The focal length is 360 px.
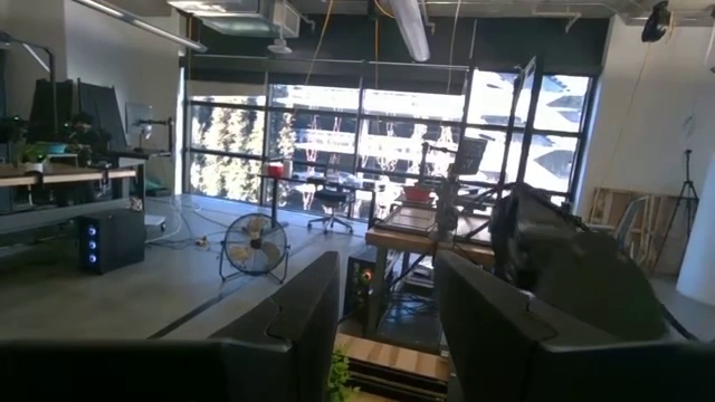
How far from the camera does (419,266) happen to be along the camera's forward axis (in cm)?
319.3

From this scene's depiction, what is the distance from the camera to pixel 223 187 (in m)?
5.220

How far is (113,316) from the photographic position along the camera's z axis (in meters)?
2.354

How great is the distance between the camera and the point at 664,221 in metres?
3.865

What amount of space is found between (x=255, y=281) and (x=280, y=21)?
3096mm

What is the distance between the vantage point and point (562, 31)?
13.340 ft

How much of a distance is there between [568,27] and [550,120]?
100.6 centimetres

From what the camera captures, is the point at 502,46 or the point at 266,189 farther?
the point at 266,189

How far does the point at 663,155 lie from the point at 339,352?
453.7cm

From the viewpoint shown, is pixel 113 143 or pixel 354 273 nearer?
pixel 354 273

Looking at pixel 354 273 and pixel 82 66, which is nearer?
pixel 354 273

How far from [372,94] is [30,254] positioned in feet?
12.362

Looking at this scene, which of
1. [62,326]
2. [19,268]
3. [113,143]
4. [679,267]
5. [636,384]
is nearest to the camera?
[636,384]

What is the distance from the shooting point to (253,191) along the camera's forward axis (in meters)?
5.113

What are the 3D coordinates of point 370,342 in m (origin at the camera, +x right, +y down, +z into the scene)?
(0.026, 0.343, 0.898)

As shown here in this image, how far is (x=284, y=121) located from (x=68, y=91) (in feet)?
7.588

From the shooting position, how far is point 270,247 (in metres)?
3.269

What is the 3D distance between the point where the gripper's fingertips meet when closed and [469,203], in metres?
2.835

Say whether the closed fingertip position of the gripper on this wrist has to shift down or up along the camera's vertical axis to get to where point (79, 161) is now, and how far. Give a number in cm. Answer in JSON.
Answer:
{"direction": "up", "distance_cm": 38.6}

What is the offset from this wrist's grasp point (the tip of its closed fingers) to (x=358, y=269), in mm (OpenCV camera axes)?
(-22, 452, 2502)

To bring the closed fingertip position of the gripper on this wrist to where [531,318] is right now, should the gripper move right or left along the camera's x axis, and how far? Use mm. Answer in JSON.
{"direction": "right", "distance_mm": 21}

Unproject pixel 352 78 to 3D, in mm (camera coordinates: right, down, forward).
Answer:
(-94, -1618, 4651)

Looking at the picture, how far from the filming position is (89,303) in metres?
2.474

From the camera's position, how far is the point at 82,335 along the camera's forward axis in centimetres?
211.7

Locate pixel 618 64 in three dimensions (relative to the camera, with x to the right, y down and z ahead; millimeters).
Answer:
(2785, -1510, 3851)

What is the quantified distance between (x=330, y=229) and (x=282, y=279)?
1684 mm

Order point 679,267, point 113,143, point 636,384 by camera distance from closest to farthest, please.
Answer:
point 636,384
point 113,143
point 679,267
